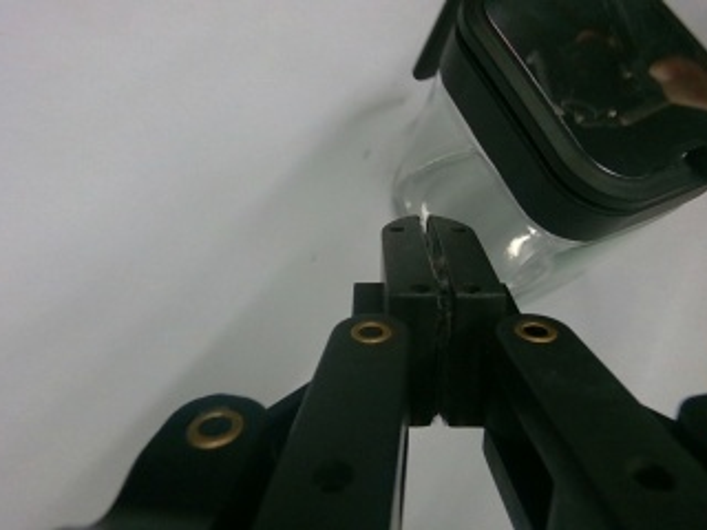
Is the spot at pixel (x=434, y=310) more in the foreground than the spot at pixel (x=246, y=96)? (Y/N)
Y
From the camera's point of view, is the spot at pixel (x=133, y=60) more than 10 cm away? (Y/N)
Y
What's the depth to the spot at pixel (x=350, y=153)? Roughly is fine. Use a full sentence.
The camera is separated from the spot at pixel (x=350, y=153) by 21 cm.
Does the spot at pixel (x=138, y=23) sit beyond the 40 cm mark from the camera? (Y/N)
N
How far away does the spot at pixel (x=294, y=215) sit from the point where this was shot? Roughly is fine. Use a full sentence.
Looking through the camera, the spot at pixel (x=294, y=215) is about 19 cm away.
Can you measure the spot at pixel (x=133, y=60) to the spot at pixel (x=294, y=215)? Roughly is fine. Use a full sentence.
From the spot at pixel (x=133, y=60) to the spot at pixel (x=294, y=215) it is 10 cm.
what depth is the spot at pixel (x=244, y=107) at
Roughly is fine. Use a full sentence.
In this image, the depth of the spot at pixel (x=244, y=107) is roughly 21 cm.
